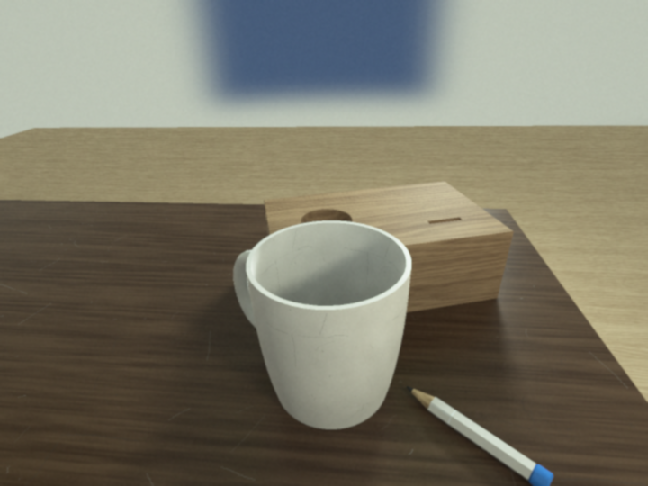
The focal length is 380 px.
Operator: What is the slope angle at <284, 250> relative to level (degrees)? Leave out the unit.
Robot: 89
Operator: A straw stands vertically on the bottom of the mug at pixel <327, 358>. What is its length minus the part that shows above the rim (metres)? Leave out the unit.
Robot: 0.101
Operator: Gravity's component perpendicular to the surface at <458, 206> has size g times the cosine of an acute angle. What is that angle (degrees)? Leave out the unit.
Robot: 0
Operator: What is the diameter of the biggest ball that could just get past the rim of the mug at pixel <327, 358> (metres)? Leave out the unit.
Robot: 0.091
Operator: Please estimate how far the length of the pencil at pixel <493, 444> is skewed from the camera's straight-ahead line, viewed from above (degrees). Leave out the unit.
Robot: 44
